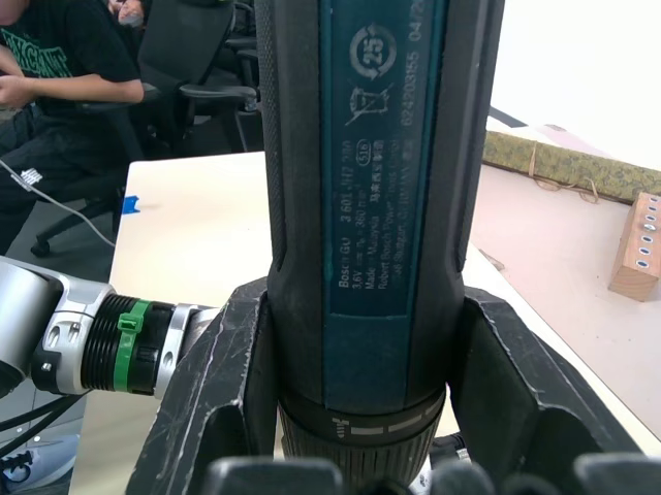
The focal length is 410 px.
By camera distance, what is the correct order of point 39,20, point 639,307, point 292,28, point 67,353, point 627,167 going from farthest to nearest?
point 39,20, point 627,167, point 639,307, point 67,353, point 292,28

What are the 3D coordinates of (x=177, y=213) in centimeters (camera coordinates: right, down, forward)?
(-19.0, -3.9, 49.8)

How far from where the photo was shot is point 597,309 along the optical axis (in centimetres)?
38.5

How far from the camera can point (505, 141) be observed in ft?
2.09

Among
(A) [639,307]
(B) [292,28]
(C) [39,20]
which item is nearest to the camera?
(B) [292,28]

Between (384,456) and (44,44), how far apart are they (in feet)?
4.87

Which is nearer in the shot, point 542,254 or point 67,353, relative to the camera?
point 67,353

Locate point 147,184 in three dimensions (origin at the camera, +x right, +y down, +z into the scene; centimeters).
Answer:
(-25.5, -8.5, 55.6)

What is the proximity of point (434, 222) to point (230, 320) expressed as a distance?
3.7 cm

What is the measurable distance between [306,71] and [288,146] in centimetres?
1.1

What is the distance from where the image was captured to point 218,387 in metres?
0.06

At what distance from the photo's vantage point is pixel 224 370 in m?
0.06

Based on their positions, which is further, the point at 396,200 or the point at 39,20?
the point at 39,20

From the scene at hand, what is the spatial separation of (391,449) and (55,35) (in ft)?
4.78

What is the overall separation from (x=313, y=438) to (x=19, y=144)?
63.06 inches

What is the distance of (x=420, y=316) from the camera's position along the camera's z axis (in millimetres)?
67

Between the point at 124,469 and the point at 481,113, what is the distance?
0.30 meters

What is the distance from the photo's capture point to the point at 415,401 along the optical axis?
7.5 centimetres

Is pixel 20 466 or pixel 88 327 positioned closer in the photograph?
pixel 88 327

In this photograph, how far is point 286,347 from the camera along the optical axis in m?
0.07

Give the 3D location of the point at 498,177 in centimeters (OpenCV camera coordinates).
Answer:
(25.2, -10.3, 61.3)

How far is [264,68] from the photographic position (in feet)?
0.20

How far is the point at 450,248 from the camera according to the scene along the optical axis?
0.212 feet
